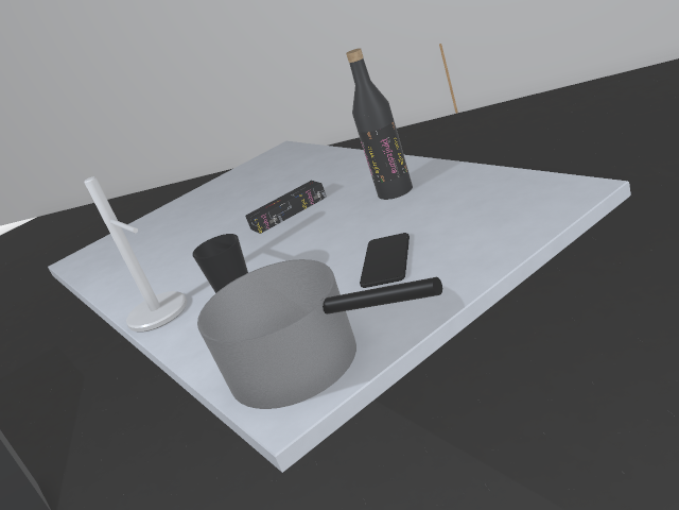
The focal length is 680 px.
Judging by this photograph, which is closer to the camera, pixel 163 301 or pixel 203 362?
pixel 203 362

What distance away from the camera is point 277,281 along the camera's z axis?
1.04m

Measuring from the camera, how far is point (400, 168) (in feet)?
4.56

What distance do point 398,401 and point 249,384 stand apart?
1188 millimetres

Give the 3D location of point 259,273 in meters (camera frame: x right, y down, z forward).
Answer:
(-0.122, 0.028, 1.037)

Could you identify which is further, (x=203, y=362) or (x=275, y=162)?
(x=275, y=162)

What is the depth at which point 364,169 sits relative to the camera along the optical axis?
1.62 metres

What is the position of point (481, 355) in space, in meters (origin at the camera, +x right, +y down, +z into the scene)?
(0.432, 0.306, 2.091)

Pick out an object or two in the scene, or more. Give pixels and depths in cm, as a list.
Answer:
- cup [222,262]: 115.1 cm
- phone [385,260]: 116.6 cm
- box [285,206]: 148.4 cm
- bottle [378,133]: 134.7 cm

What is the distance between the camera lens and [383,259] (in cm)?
117.2

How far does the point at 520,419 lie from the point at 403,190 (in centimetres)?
77.5

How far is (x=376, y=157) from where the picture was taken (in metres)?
1.37

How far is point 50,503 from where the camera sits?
211.1 centimetres

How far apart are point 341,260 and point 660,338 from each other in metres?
1.14

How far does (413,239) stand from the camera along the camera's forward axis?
1.22m

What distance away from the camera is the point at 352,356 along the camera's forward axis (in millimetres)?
955

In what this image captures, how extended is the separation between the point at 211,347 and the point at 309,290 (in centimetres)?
19.4

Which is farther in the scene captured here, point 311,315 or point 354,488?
point 354,488
